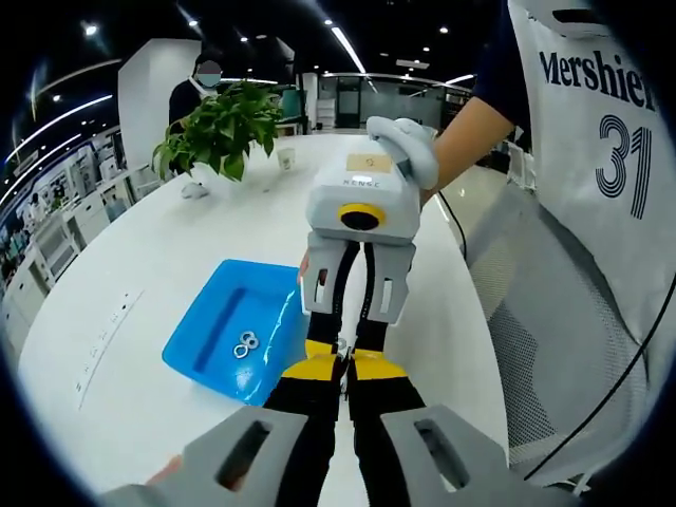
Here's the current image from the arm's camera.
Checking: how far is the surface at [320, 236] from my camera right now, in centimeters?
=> 17.5
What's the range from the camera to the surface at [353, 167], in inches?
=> 4.7
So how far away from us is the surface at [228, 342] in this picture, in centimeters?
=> 23.3
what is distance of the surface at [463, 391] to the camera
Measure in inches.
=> 7.2
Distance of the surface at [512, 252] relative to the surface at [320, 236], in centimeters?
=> 30.7
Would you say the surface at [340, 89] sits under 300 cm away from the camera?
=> no
